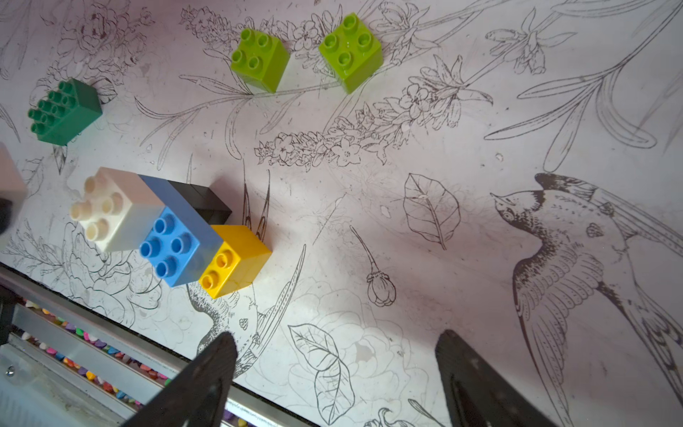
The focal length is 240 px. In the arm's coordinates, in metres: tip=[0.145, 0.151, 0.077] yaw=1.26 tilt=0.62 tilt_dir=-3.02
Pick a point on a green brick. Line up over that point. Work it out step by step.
Green brick: at (349, 48)
Spot straight below the gripper: (367, 299)
Gap right in the picture ≈ -0.008 m
Gap up in the picture ≈ 0.155 m
Picture right, in the arm's axes = (cos(yaw), sin(yaw)) = (cos(1.26), sin(1.26)) = (0.306, 0.952)
Picture up, in the arm's axes = (-sin(yaw), cos(yaw)) = (-0.952, 0.306)
Move = gap right × picture right + gap up × picture up = -0.008 × (0.306, 0.952) + 0.155 × (-0.952, 0.306) = (-0.150, 0.040) m
Target = tip + move = (0.145, 0.151) + (-0.150, 0.040) = (-0.005, 0.191) m
Length of the move = √((-0.150)² + 0.040²) = 0.155 m
Already lined up (within 0.02 m)? 0.155 ≥ 0.02, so no
